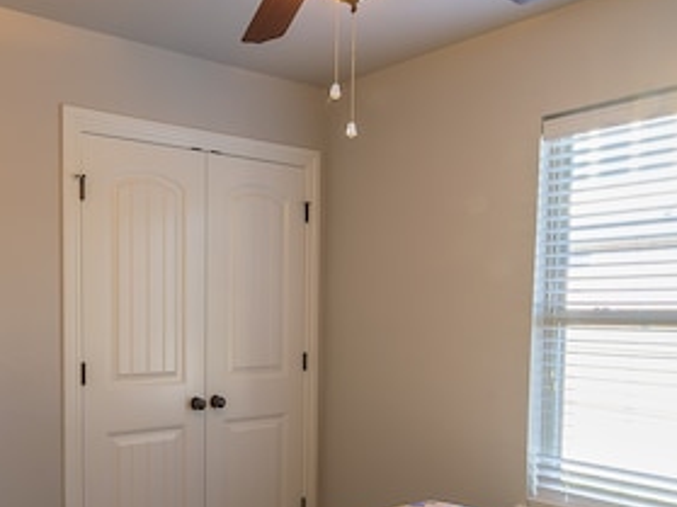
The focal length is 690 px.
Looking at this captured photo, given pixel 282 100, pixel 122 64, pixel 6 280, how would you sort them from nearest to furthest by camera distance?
pixel 6 280, pixel 122 64, pixel 282 100

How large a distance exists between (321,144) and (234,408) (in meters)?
1.45

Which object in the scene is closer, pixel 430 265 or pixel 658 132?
pixel 658 132

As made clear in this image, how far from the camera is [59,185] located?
2.66 meters

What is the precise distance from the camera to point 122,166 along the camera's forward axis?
2892 millimetres

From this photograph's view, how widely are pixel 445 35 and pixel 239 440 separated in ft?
6.54

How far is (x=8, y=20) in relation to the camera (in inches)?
101

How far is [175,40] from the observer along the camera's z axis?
117 inches

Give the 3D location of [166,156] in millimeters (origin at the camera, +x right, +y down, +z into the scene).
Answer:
(-776, -429, 3063)

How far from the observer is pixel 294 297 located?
11.7 feet

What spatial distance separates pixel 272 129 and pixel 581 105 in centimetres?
136

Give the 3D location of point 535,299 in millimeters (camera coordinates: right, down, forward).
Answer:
(731, 197, 2922)

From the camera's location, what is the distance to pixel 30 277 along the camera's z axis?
254 centimetres

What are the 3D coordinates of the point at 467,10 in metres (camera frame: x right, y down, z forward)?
(0.44, -0.89, 2.90)

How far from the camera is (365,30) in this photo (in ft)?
9.91

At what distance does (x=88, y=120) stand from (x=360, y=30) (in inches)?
45.5

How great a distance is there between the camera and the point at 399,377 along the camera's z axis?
3316 mm

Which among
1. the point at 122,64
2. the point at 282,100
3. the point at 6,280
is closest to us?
the point at 6,280

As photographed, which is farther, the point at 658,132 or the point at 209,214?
the point at 209,214

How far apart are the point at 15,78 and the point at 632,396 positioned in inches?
101

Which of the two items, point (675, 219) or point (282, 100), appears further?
point (282, 100)

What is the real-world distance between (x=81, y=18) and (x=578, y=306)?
86.3 inches

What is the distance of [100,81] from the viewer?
2.83 metres
